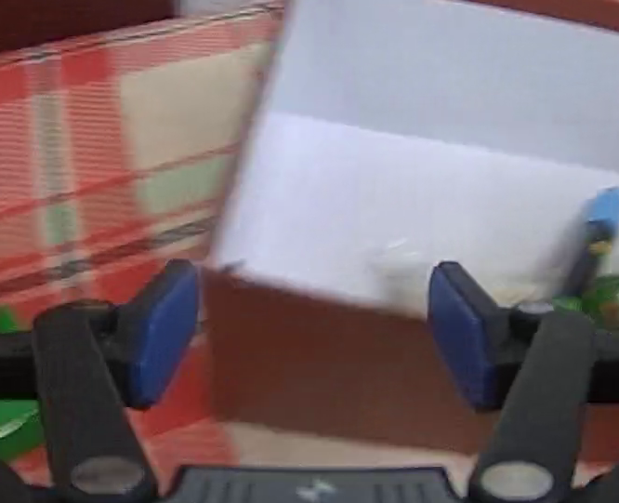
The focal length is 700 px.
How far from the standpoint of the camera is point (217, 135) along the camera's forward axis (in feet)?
1.17

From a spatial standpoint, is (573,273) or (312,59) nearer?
(573,273)

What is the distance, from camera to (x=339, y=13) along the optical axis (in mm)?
310

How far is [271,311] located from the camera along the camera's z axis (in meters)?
0.19

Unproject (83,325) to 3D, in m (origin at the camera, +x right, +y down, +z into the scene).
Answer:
(-0.032, 0.011, 0.095)

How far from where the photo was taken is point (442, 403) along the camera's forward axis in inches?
8.62

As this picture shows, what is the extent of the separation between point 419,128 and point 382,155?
0.03 metres

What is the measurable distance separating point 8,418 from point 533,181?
279mm

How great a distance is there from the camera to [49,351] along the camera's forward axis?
0.09m

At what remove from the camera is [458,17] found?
304 millimetres

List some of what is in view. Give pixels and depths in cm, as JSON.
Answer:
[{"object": "checked tablecloth", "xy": [106, 111], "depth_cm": 36.1}, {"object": "brown box", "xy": [345, 360], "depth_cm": 20.4}]

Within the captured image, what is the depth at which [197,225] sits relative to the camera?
1.062 feet

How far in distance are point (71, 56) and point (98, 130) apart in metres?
0.07

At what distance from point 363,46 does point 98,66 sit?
0.16 m

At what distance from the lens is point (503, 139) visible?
0.36 m

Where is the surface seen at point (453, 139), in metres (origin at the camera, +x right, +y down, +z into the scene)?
(0.078, -0.059, 0.367)

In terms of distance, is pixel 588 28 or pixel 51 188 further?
pixel 51 188
